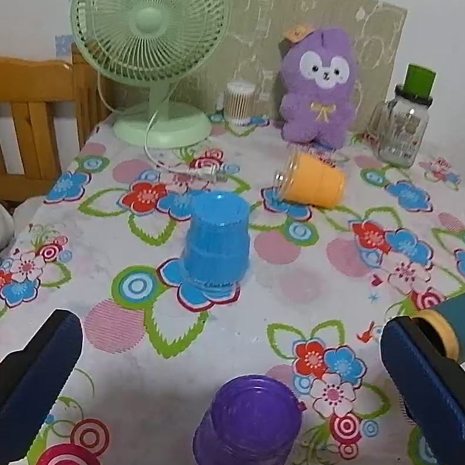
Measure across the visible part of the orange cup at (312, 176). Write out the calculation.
True size ≈ 7.0 cm
Edge pixels: (304, 205), (319, 154)
Size in pixels = √((319 - 304)² + (205 - 154)²) = 53 px
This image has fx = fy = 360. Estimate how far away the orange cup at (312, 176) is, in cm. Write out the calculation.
Distance = focal length × true size / size in pixels = 360 × 7.0 / 53 = 47.5 cm
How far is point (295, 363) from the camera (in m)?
0.29
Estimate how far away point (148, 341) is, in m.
0.30
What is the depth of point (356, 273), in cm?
38.8
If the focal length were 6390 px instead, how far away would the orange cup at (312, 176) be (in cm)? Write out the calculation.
Distance = focal length × true size / size in pixels = 6390 × 7.0 / 53 = 844.0 cm
